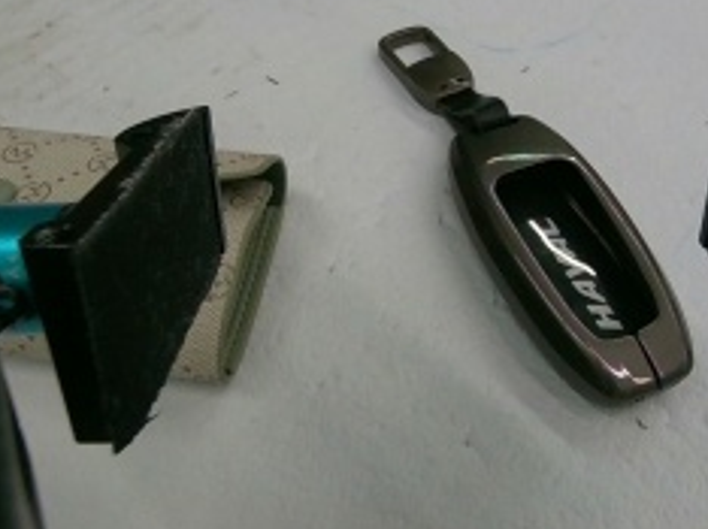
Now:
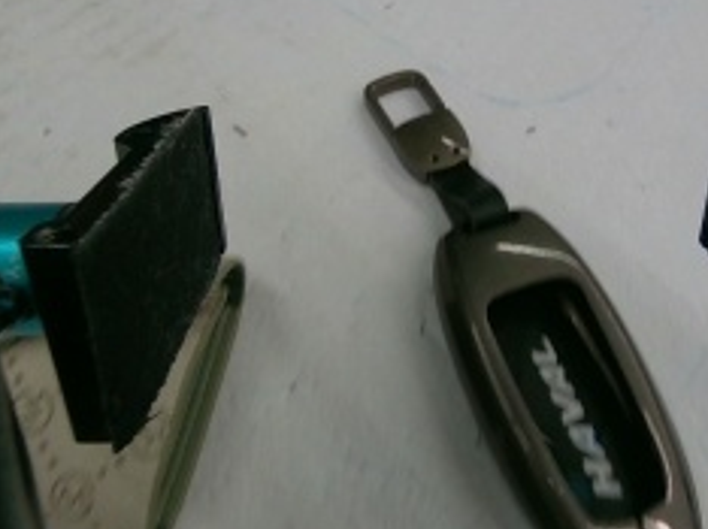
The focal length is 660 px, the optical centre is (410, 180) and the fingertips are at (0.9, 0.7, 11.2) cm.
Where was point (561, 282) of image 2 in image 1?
[560, 166]
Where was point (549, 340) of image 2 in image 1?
[552, 220]
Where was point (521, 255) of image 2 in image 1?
[525, 149]
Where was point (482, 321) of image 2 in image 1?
[491, 195]
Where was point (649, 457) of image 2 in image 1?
[642, 298]
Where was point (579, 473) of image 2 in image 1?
[584, 311]
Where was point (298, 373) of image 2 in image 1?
[335, 258]
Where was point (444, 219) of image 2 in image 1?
[453, 134]
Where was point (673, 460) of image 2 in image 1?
[664, 297]
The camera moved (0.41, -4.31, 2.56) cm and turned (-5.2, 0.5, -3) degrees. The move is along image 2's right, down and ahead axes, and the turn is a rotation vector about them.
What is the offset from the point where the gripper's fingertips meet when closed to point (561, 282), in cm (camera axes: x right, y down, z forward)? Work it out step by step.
Same point in image 1: (560, 166)
Lens distortion: small
Corrected for the turn = (560, 166) rotated by (5.2, -0.5, 3) degrees = (557, 114)
Shift in y = 114 - 282 = -168 px
Pixels from centre = 114 - 180 = -66 px
Depth = (focal length * move down - pixels from centre * move ahead) / shift = (660 * (-4.31) - (-66) * 2.56) / (-168) = (-2844.6 - (-168.96)) / (-168) = -2675.64 / (-168) = 15.9 cm
Right of the camera = (x - centre x) * depth / focal length = (561 - 410) * 15.9 / 660 = 3.6 cm
Down from the camera = (y - centre y) * depth / focal length = (282 - 180) * 15.9 / 660 = 2.5 cm
Offset = (right, down, depth) - fingertips = (3.6, 2.5, 15.9) - (0.9, 0.7, 11.2) = (2.7, 1.8, 4.7) cm
Between the fingers? no
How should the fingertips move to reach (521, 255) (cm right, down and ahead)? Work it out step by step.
Same point in image 1: (525, 149)
Lens distortion: small
Corrected for the turn = (525, 149) rotated by (5.2, -0.5, 3) degrees = (523, 95)
Shift in y = 95 - 255 = -160 px
Pixels from centre = 95 - 180 = -85 px
Depth = (focal length * move down - pixels from centre * move ahead) / shift = (660 * (-4.31) - (-85) * 2.56) / (-160) = (-2844.6 - (-217.6)) / (-160) = -2627 / (-160) = 16.4 cm
Right of the camera = (x - centre x) * depth / focal length = (521 - 410) * 16.4 / 660 = 2.8 cm
Down from the camera = (y - centre y) * depth / focal length = (255 - 180) * 16.4 / 660 = 1.9 cm
Offset = (right, down, depth) - fingertips = (2.8, 1.9, 16.4) - (0.9, 0.7, 11.2) = (1.9, 1.2, 5.2) cm
Between the fingers? no
